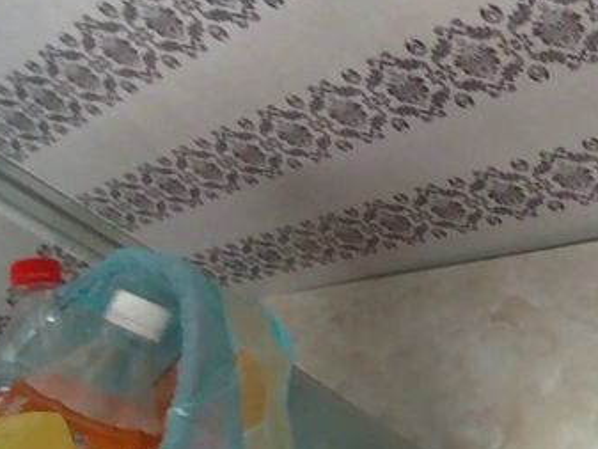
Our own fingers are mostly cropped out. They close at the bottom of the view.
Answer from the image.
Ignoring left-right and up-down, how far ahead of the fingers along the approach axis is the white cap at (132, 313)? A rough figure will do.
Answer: around 22cm
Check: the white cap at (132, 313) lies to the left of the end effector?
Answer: yes
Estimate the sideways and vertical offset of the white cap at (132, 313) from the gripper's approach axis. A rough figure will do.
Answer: left 14cm, then down 14cm
